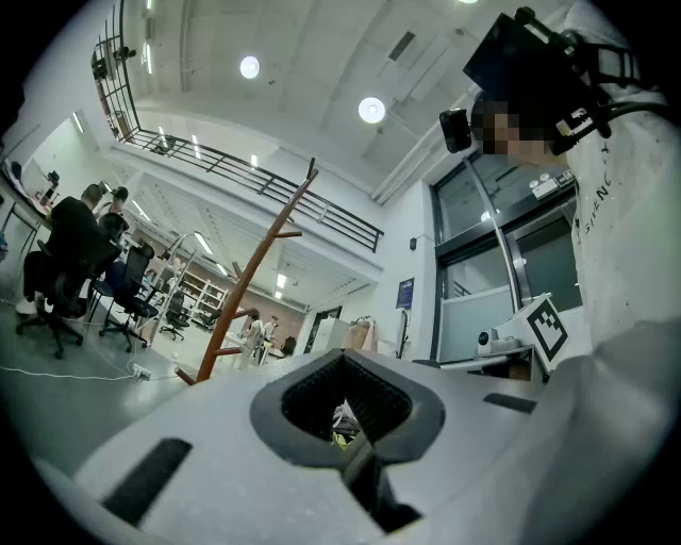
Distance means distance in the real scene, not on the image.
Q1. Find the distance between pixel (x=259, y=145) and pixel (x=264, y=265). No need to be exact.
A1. approximately 3.2 m

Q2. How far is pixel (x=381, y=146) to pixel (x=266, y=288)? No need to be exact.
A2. approximately 5.8 m

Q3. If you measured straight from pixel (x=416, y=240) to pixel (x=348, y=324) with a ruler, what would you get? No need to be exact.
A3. approximately 2.0 m

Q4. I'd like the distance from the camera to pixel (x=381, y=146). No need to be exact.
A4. approximately 3.0 m

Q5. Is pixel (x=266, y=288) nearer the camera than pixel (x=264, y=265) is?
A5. no

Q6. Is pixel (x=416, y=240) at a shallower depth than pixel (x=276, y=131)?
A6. yes

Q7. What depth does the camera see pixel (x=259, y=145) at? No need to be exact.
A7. approximately 3.2 m

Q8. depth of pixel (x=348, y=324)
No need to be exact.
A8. approximately 3.0 m

